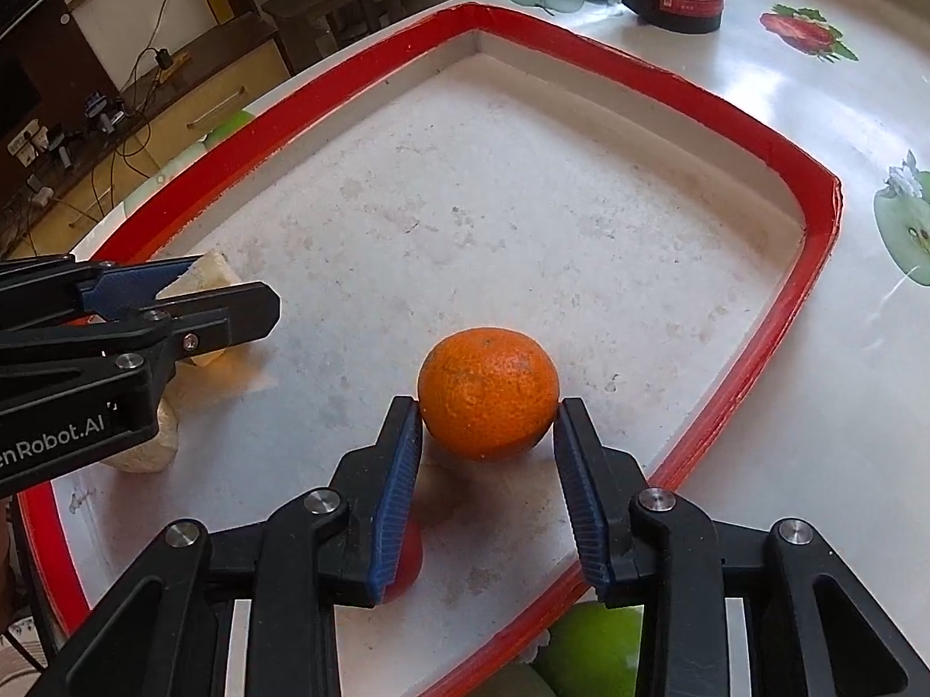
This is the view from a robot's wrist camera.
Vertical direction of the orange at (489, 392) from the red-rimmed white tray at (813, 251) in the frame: down
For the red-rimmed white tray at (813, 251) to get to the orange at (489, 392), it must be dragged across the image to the left.
